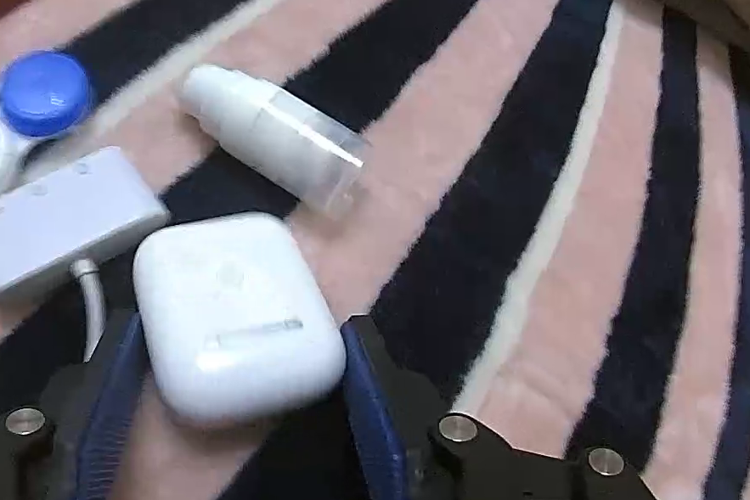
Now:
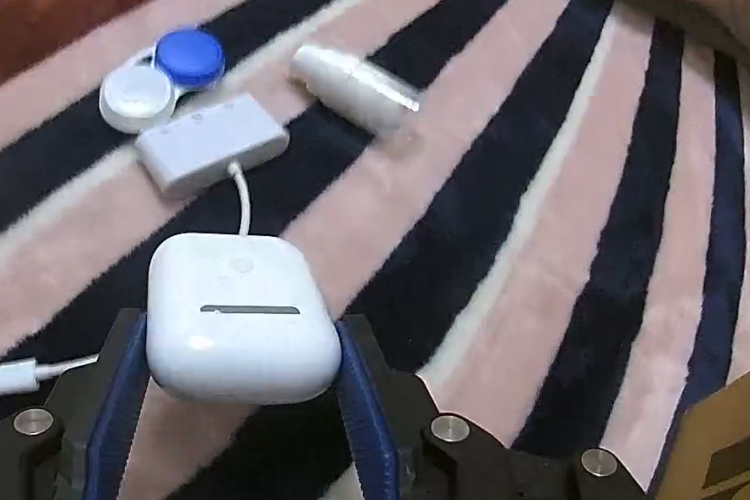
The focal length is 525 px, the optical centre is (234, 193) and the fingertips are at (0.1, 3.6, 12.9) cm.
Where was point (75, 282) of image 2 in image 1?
out of view
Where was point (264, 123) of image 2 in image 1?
[132, 193]
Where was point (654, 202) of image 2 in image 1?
[676, 267]
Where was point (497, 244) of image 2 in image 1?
[470, 358]
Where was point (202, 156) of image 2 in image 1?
[38, 251]
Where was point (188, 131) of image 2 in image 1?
[24, 209]
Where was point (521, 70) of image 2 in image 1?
[510, 83]
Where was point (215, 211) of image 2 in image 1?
[58, 329]
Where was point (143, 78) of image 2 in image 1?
out of view
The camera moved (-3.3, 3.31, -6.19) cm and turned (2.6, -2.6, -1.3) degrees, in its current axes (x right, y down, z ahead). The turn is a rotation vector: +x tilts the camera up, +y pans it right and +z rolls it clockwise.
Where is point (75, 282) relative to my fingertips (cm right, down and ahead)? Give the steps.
Same point in image 1: out of view, so can't triangulate
Depth by eye ≈ 16.6 cm
Right of the camera ≈ -5.3 cm
Down from the camera ≈ 2.9 cm
Offset = (right, down, depth) − fingertips = (-5.3, 2.9, 16.6) − (0.1, 3.6, 12.9) = (-5.4, -0.7, 3.7) cm
Between the fingers? no
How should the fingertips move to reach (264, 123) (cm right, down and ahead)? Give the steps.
Same point in image 1: (132, 193)
Lens distortion: small
Without the rotation = (132, 193) rotated by (-2.6, 2.6, 1.3) degrees = (156, 215)
Disparity in x = 156 − 264 = -108 px
Pixels from centre = 156 − 234 = -78 px
Depth = (focal length × move right − pixels from centre × move ahead) / disparity = (525 × (-3.3) − (-78) × (-6.19)) / (-108) = (-1732.5 − 482.82) / (-108) = -2215.32 / (-108) = 20.5 cm
Right of the camera = (x − centre x) × depth / focal length = (264 − 234) × 20.5 / 525 = 1.2 cm
Down from the camera = (y − centre y) × depth / focal length = (123 − 193) × 20.5 / 525 = -2.7 cm
Offset = (right, down, depth) − fingertips = (1.2, -2.7, 20.5) − (0.1, 3.6, 12.9) = (1.1, -6.3, 7.6) cm
Between the fingers? no
